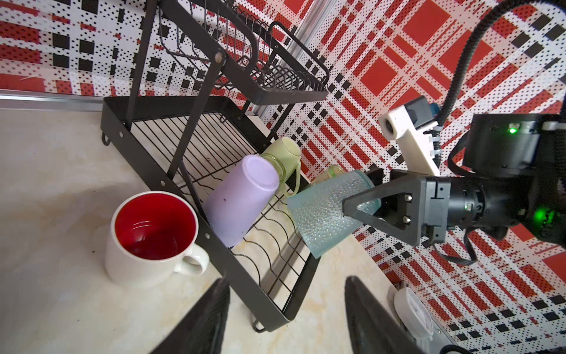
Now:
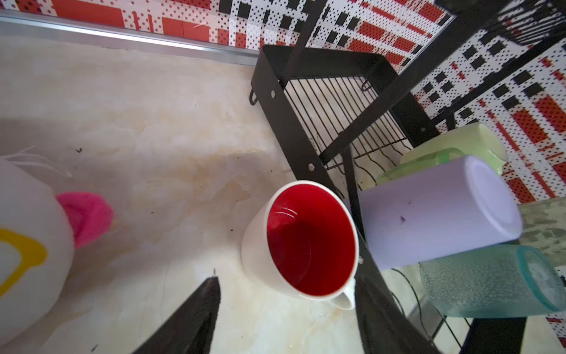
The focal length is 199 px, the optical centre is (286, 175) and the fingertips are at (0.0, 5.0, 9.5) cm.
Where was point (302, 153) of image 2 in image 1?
[154, 176]
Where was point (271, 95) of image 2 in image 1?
[119, 135]
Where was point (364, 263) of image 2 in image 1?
[210, 237]
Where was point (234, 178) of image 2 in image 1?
[91, 209]
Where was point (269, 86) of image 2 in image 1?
[116, 129]
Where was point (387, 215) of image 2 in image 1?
[217, 200]
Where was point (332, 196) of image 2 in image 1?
[172, 196]
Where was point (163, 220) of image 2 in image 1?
[2, 263]
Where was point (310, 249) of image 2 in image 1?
[174, 242]
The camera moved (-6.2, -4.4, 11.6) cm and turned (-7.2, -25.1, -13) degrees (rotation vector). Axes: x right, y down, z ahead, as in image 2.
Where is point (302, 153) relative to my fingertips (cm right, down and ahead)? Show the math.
In image 1: (154, 176)
Lens distortion: small
Without the rotation = (154, 176) rotated by (7.2, 25.1, 13) degrees = (260, 136)
Shift in x = 260 − 302 = -42 px
Pixels from centre = 260 − 286 = -26 px
Depth = (focal length × move right − pixels from centre × move ahead) / shift = (199 × (-6.2) − (-26) × 11.6) / (-42) = (-1233.8 − (-301.6)) / (-42) = -932.2 / (-42) = 22.2 cm
Right of the camera ≈ 1.8 cm
Down from the camera ≈ -2.2 cm
Offset = (right, down, depth) − fingertips = (1.8, -2.2, 22.2) − (0.0, 5.0, 9.5) = (1.8, -7.2, 12.7) cm
Would closing now pinch that exact spot? no
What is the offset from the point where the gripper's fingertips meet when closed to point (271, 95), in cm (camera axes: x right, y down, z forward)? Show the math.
In image 1: (119, 135)
Lens distortion: small
Without the rotation = (119, 135) rotated by (7.2, 25.1, 13) degrees = (242, 97)
Shift in x = 242 − 271 = -29 px
Pixels from centre = 242 − 286 = -44 px
Depth = (focal length × move right − pixels from centre × move ahead) / shift = (199 × (-6.2) − (-44) × 11.6) / (-29) = (-1233.8 − (-510.4)) / (-29) = -723.4 / (-29) = 24.9 cm
Right of the camera ≈ -1.9 cm
Down from the camera ≈ -9.3 cm
Offset = (right, down, depth) − fingertips = (-1.9, -9.3, 24.9) − (0.0, 5.0, 9.5) = (-1.9, -14.3, 15.4) cm
Would closing now pinch that exact spot? no
